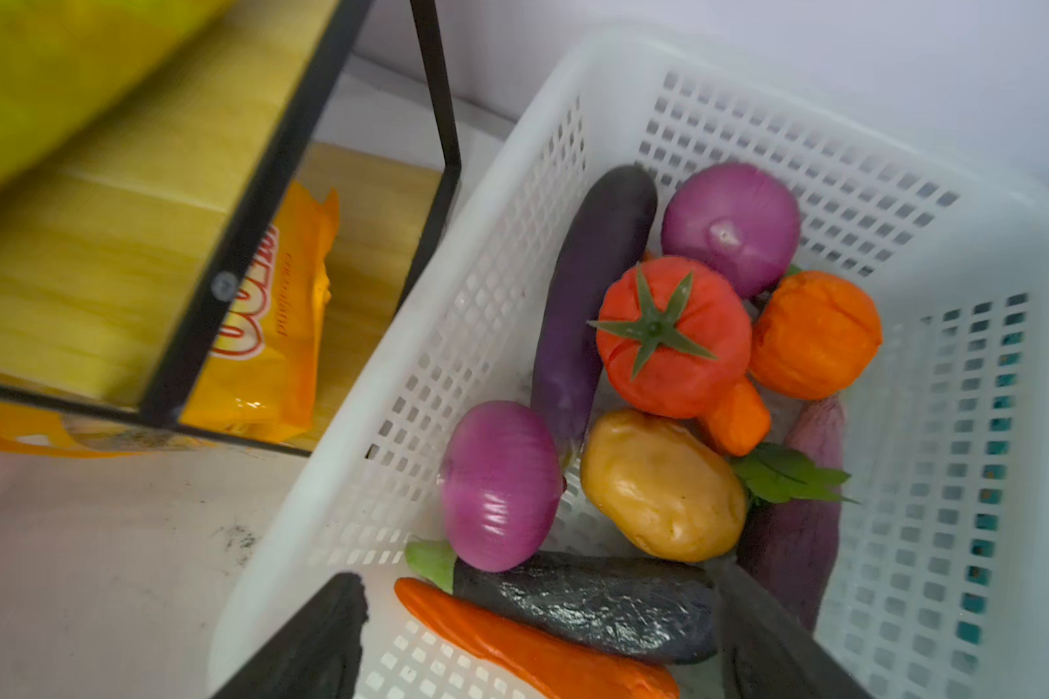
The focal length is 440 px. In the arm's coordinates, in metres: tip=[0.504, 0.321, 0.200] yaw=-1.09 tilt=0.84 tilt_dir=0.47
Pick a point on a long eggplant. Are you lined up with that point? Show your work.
Long eggplant: at (624, 606)
Where the gripper would land if lowered straight down: (524, 554)
Error right in the picture ~ 0.047 m
Error up in the picture ~ -0.022 m
Picture right, in the arm's axes = (cos(yaw), sin(yaw)) = (cos(-1.09), sin(-1.09)) = (0.462, -0.887)
Picture up, in the arm's axes = (-sin(yaw), cos(yaw)) = (0.887, 0.462)
Move = error right * picture right + error up * picture up = 0.047 * (0.462, -0.887) + (-0.022) * (0.887, 0.462) = (0.002, -0.052) m
New position = tip + move = (0.504, 0.321) + (0.002, -0.052) = (0.506, 0.269) m
Length of the move = sqrt(0.002**2 + (-0.052)**2) = 0.052 m
Lined up (within 0.02 m)? 0.052 >= 0.02, so no
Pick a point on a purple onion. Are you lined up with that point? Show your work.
Purple onion: at (501, 481)
Where the gripper would land if lowered straight down: (524, 554)
Error right in the picture ~ -0.011 m
Error up in the picture ~ 0.029 m
Picture right, in the arm's axes = (cos(yaw), sin(yaw)) = (cos(-1.09), sin(-1.09)) = (0.462, -0.887)
Picture up, in the arm's axes = (-sin(yaw), cos(yaw)) = (0.887, 0.462)
Move = error right * picture right + error up * picture up = -0.011 * (0.462, -0.887) + 0.029 * (0.887, 0.462) = (0.021, 0.023) m
New position = tip + move = (0.504, 0.321) + (0.021, 0.023) = (0.525, 0.344) m
Length of the move = sqrt(0.021**2 + 0.023**2) = 0.031 m
Lined up (within 0.02 m)? 0.031 >= 0.02, so no
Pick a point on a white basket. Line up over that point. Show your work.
White basket: at (959, 242)
Where the gripper would land if lowered straight down: (524, 554)
Error right in the picture ~ 0.234 m
Error up in the picture ~ 0.142 m
Picture right, in the arm's axes = (cos(yaw), sin(yaw)) = (cos(-1.09), sin(-1.09)) = (0.462, -0.887)
Picture up, in the arm's axes = (-sin(yaw), cos(yaw)) = (0.887, 0.462)
Move = error right * picture right + error up * picture up = 0.234 * (0.462, -0.887) + 0.142 * (0.887, 0.462) = (0.234, -0.142) m
New position = tip + move = (0.504, 0.321) + (0.234, -0.142) = (0.738, 0.179) m
Length of the move = sqrt(0.234**2 + (-0.142)**2) = 0.274 m
Lined up before moving (within 0.02 m)? 0.274 >= 0.02, so no
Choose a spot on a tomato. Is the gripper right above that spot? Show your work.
Tomato: at (676, 353)
Where the gripper would land if lowered straight down: (524, 554)
Error right in the picture ~ 0.070 m
Error up in the picture ~ 0.080 m
Picture right, in the arm's axes = (cos(yaw), sin(yaw)) = (cos(-1.09), sin(-1.09)) = (0.462, -0.887)
Picture up, in the arm's axes = (-sin(yaw), cos(yaw)) = (0.887, 0.462)
Move = error right * picture right + error up * picture up = 0.070 * (0.462, -0.887) + 0.080 * (0.887, 0.462) = (0.103, -0.025) m
New position = tip + move = (0.504, 0.321) + (0.103, -0.025) = (0.607, 0.296) m
Length of the move = sqrt(0.103**2 + (-0.025)**2) = 0.106 m
Lined up (within 0.02 m)? 0.106 >= 0.02, so no
